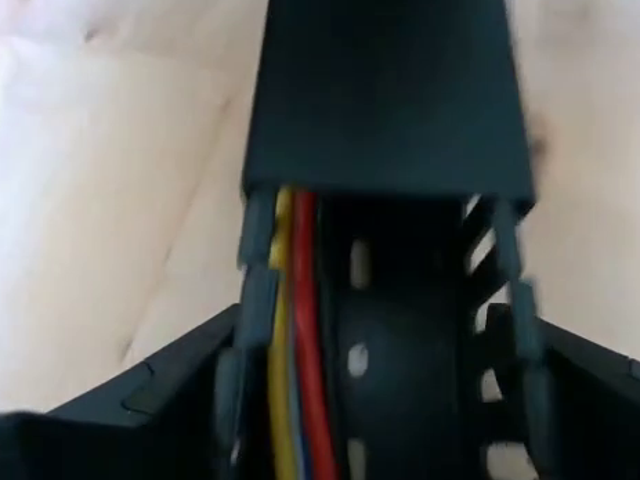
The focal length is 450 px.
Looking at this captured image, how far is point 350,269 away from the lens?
116 mm

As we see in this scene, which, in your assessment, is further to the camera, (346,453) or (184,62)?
(184,62)

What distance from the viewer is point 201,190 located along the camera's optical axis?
0.461 feet

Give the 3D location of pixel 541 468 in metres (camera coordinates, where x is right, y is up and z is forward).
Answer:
(0.040, -0.041, 0.078)

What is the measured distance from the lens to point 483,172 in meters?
0.085

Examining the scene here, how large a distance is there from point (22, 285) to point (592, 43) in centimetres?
21.2

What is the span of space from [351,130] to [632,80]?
0.444 feet

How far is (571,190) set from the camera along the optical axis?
0.464 ft

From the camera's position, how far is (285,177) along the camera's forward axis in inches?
3.37

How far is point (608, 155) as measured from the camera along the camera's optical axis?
147 mm

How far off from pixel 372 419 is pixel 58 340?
86 millimetres

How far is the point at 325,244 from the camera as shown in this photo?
0.370 ft

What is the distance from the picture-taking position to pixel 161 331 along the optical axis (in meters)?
0.122

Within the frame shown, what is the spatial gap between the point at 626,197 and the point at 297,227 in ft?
0.367

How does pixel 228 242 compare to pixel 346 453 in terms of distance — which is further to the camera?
pixel 228 242

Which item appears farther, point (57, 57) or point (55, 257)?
point (57, 57)

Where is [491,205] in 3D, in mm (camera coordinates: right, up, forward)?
(33, 7, 86)
